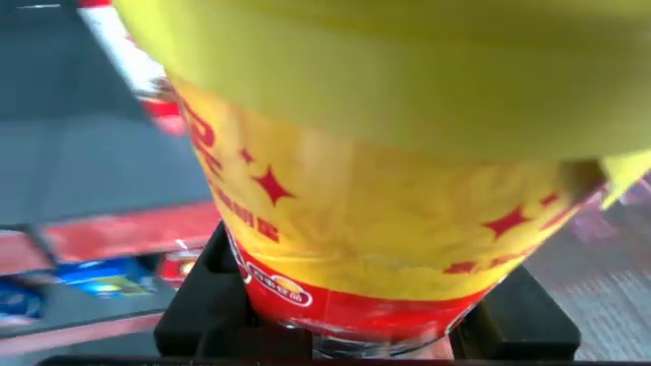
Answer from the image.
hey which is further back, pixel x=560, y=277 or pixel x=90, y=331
Pixel x=90, y=331
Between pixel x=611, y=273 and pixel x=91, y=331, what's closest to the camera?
Pixel x=611, y=273
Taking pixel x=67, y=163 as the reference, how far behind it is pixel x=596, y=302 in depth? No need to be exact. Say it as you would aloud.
Ninety-five millimetres
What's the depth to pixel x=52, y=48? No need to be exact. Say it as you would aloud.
Four hundred twenty-seven millimetres
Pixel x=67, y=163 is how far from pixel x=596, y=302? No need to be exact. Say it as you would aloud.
Six hundred fifty-four millimetres
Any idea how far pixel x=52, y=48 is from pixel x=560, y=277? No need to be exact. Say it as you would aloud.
Seven hundred thirty-seven millimetres
